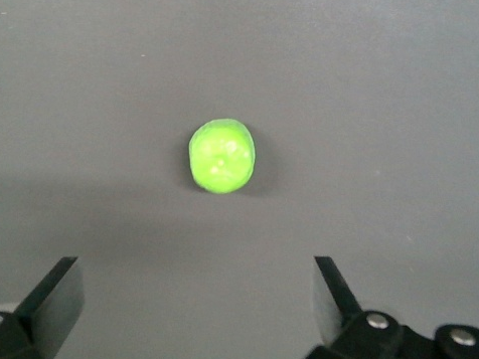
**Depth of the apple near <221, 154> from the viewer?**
14.8 inches or so.

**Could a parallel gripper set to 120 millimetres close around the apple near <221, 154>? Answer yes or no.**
yes

